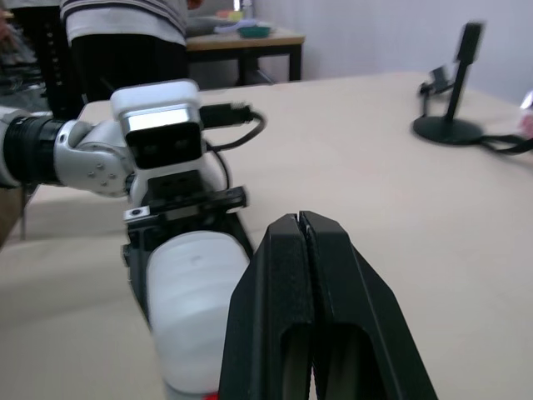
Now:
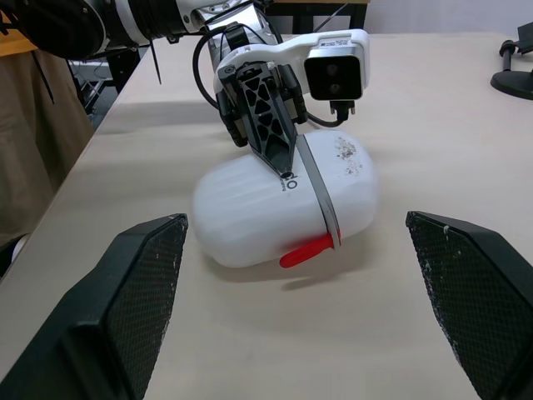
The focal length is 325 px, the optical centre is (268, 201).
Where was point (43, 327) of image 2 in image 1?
on the gripper
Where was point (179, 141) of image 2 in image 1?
[102, 243]
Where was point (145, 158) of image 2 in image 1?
[63, 272]
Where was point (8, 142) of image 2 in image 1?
out of view
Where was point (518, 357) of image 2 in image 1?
on the gripper
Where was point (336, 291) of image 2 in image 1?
out of view
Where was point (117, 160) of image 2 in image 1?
[31, 279]
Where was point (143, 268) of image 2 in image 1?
on the gripper
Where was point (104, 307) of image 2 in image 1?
on the gripper
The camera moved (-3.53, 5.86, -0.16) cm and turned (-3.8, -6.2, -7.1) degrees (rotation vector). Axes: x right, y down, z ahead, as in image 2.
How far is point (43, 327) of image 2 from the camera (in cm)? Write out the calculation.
Same point in image 1: it moves with the camera, so can't triangulate
Estimated depth ≈ 5.6 cm
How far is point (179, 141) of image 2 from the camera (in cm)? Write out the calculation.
Same point in image 1: (102, 243)
Lens distortion: small
Corrected for the turn = (102, 243) rotated by (3.8, 6.2, 7.1) degrees = (142, 202)
Parallax in y = 202 − 141 = 61 px
Pixels from centre = 202 − 201 = 1 px
Depth = (focal length × move down − pixels from centre × move ahead) ÷ parallax = (325 × 5.86 − 1 × (-0.16)) ÷ 61 = (1904.5 − (-0.16)) ÷ 61 = 1904.66 ÷ 61 = 31.2 cm
